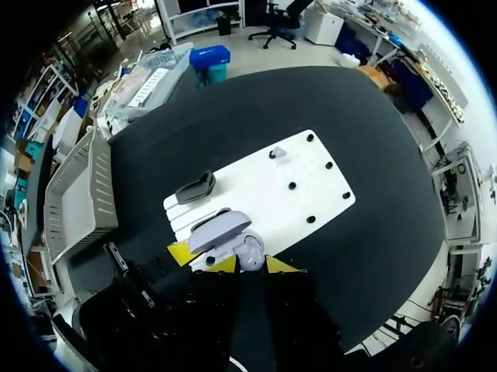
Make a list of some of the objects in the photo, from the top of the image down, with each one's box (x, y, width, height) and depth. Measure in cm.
teal bin: [207, 64, 20, 20]; 96.0 cm
white board: [127, 68, 42, 40]; 47.2 cm
white board: [163, 130, 193, 126]; 24.7 cm
dark gray plastic part: [175, 170, 41, 35]; 22.6 cm

